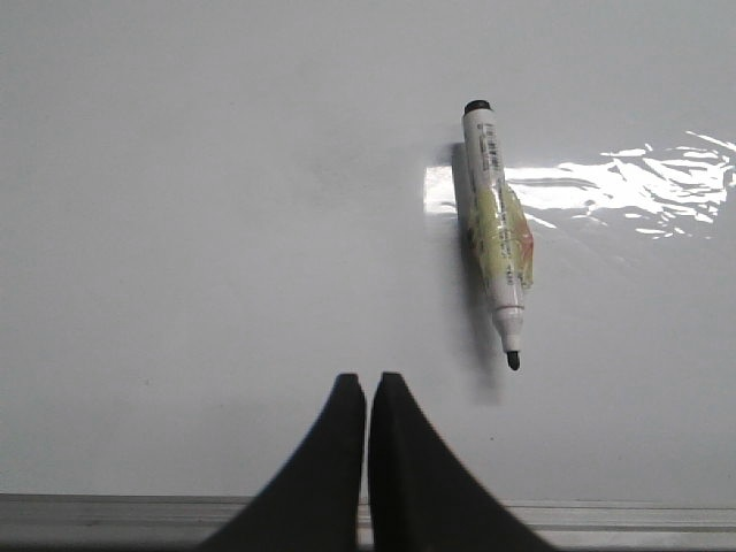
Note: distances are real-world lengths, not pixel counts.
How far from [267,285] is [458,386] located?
0.100 metres

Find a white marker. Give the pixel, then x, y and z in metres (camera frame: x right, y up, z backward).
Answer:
(498, 230), at (0.058, 0.010, -0.252)

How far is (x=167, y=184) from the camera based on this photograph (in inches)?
11.34

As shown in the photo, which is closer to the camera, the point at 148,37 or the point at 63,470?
the point at 63,470

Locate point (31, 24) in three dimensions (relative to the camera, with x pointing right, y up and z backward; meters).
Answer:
(-0.190, 0.129, -0.323)

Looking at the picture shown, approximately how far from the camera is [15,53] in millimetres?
316

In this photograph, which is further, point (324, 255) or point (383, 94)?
point (383, 94)

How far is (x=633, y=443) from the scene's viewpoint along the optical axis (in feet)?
0.803

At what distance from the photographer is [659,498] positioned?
23.7cm

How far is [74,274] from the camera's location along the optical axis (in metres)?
0.270

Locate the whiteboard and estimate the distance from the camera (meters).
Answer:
(207, 230), 0.279 meters

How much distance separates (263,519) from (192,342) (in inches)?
8.05

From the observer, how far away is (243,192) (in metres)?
0.287

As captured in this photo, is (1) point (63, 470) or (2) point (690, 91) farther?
(2) point (690, 91)

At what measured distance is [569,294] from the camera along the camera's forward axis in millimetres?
268

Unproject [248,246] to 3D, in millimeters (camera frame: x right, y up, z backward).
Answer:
(-58, 3, -276)

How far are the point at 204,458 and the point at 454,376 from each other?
11.3 cm

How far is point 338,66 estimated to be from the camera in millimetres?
316

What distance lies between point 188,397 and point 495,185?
167 millimetres
